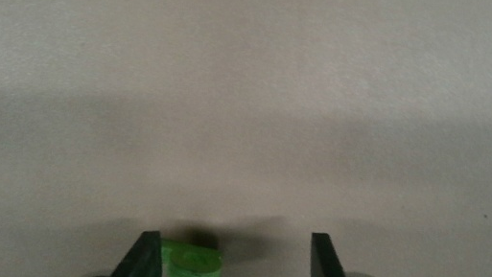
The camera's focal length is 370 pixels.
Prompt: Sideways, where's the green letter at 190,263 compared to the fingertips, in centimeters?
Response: 1.9 centimeters to the left.

